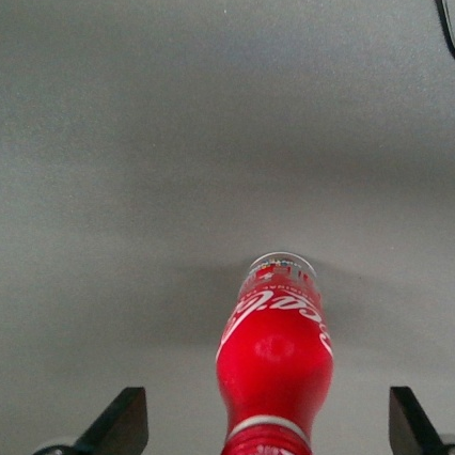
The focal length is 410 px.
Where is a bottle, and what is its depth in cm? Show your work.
Location: (273, 360)
Opposite edges: (218, 381), (330, 381)
Size in pixels = 330 - 218 = 112 px
True size: about 4.4 cm
Distance from the camera = focal length * true size / size in pixels = 410 * 4.4 / 112 = 16.1 cm
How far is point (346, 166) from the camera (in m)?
0.269
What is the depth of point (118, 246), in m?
0.280
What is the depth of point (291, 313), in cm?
17.1
